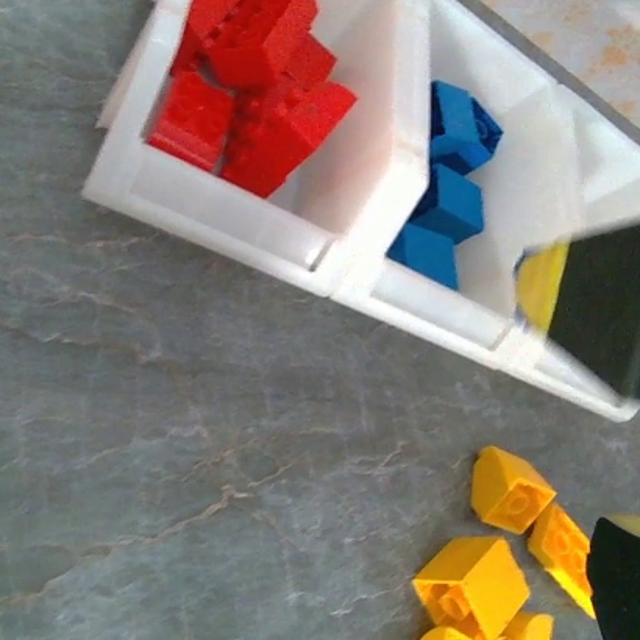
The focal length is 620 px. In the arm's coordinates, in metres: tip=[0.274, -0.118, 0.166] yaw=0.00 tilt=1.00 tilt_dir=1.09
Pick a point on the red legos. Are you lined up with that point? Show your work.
Red legos: at (253, 80)
Going straight down, the gripper lands at: (31, 564)
Error right in the image ~ 0.063 m
Error up in the image ~ 0.216 m
Image right, in the arm's axes = (cos(yaw), sin(yaw)) = (cos(0.00), sin(0.00)) = (1.000, 0.000)
Image up, in the arm's axes = (-sin(yaw), cos(yaw)) = (0.000, 1.000)
Move = error right * image right + error up * image up = 0.063 * (1.000, 0.000) + 0.216 * (0.000, 1.000) = (0.063, 0.216) m
New position = tip + move = (0.274, -0.118) + (0.063, 0.216) = (0.337, 0.098) m
Length of the move = sqrt(0.063**2 + 0.216**2) = 0.225 m
Lined up (within 0.02 m)? 0.225 >= 0.02, so no
